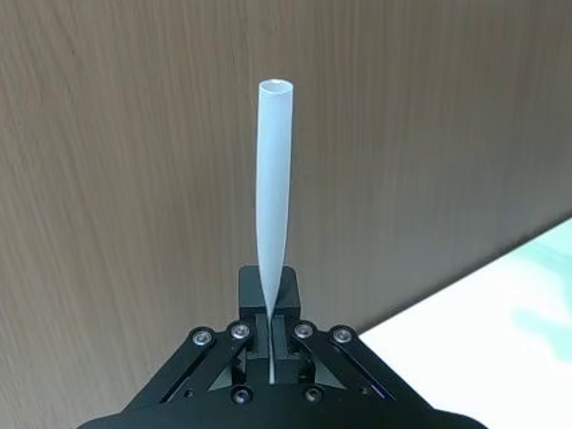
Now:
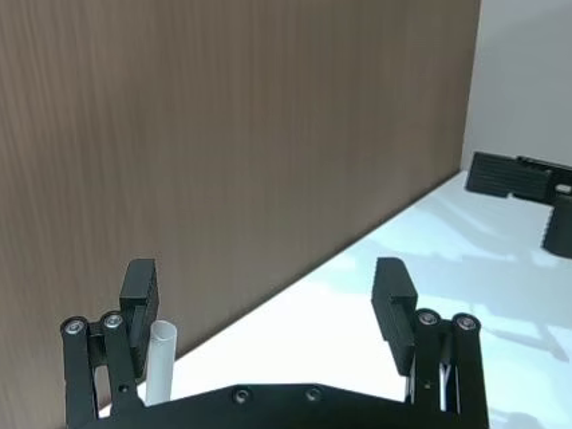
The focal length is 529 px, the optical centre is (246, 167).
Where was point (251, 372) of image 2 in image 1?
hidden
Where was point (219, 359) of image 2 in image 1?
hidden
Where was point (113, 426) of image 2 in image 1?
on the gripper
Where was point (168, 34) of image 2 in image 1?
[325, 52]
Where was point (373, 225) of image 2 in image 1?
[528, 235]
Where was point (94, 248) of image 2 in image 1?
[241, 259]
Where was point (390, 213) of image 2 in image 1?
[550, 223]
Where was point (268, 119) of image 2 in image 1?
[423, 131]
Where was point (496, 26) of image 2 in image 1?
out of view
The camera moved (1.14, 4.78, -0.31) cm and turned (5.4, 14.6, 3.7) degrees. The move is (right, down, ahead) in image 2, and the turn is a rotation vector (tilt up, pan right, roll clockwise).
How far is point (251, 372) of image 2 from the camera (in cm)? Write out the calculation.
Same point in image 1: hidden, so can't triangulate
Depth ~ 42.7 cm
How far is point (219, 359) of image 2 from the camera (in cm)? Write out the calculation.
Same point in image 1: hidden, so can't triangulate
Depth ~ 44.1 cm
